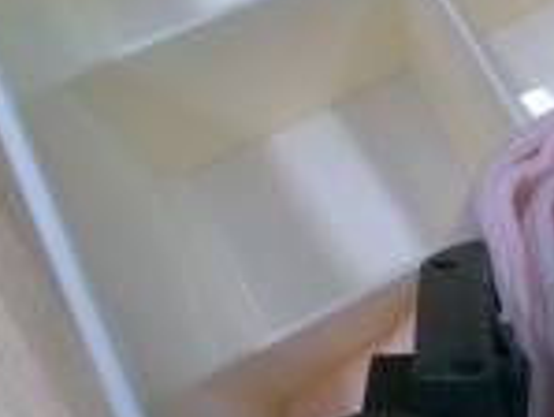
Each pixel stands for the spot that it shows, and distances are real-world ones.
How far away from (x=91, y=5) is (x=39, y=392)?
0.297 feet

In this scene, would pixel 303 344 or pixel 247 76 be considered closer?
pixel 303 344

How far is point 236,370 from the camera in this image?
131mm

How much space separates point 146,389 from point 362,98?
0.340 feet

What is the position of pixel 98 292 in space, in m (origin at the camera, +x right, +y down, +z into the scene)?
(-0.021, 0.010, 0.106)

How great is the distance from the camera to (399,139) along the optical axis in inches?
7.22

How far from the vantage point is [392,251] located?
17.5 cm

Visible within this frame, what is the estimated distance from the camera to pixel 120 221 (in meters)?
0.14

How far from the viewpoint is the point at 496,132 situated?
0.474 feet

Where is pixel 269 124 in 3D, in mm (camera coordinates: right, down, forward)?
(-1, -18, 185)

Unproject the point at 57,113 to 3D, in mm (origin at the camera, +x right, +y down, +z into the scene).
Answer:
(-33, -14, 137)

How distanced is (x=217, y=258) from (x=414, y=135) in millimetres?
51

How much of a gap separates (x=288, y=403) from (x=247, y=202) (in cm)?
4.9

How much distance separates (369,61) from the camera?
17.9 cm

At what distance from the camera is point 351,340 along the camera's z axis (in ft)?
0.47

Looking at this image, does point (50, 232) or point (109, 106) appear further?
point (109, 106)

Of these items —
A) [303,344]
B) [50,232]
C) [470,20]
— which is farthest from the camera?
[470,20]

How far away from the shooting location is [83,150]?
0.14 meters

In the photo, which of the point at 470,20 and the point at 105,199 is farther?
the point at 470,20

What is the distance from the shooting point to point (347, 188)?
0.597 ft

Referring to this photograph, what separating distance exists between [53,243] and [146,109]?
0.201 feet

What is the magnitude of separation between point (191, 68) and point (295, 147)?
0.123ft

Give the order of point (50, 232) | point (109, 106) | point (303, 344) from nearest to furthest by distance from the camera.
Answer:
point (50, 232) < point (303, 344) < point (109, 106)
